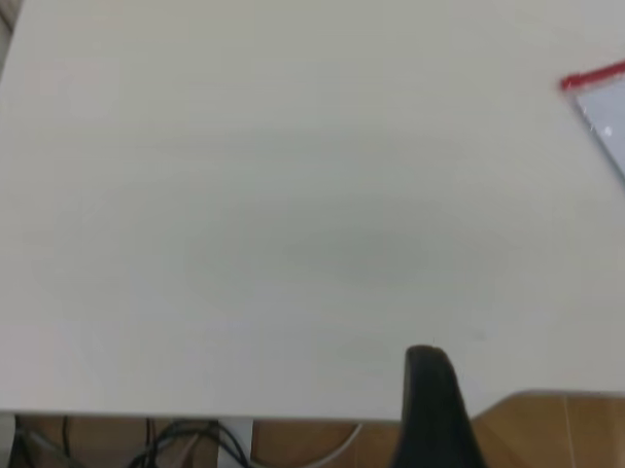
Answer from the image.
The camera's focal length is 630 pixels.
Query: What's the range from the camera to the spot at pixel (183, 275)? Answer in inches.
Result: 19.0 in
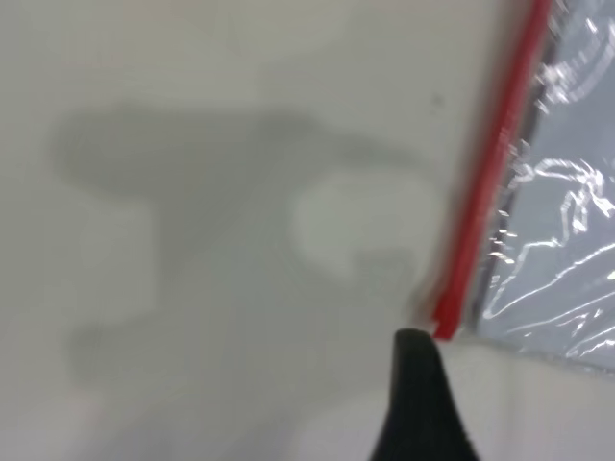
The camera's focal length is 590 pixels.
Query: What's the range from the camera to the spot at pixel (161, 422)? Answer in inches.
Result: 8.7 in
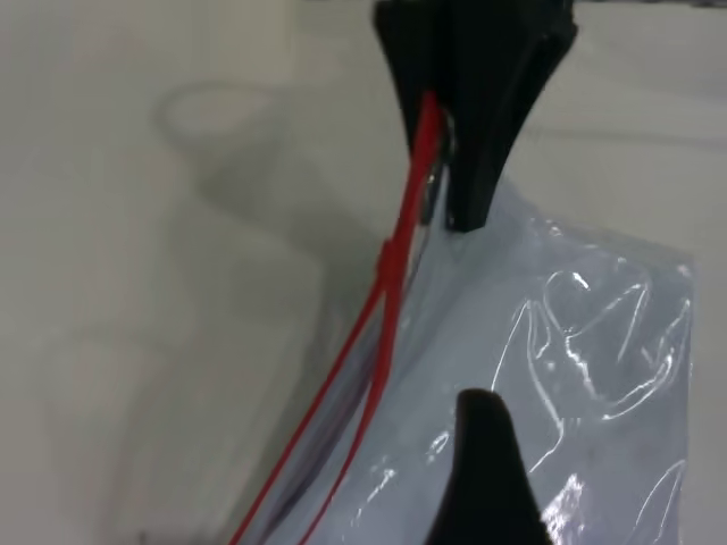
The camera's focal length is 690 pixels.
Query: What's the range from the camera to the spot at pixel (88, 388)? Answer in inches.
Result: 11.7 in
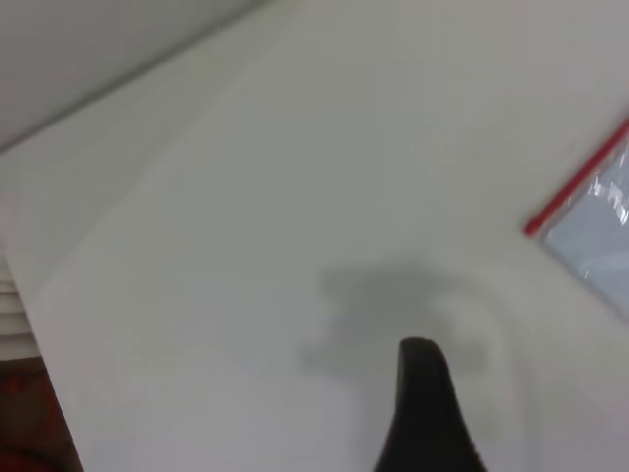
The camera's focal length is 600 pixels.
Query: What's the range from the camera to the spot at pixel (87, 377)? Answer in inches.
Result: 24.3 in
